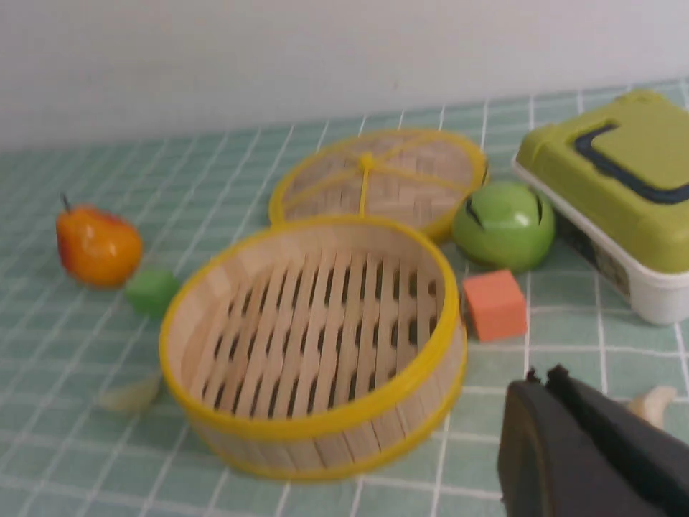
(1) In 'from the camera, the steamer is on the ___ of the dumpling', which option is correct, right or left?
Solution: left
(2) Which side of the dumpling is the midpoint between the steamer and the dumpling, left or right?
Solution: left
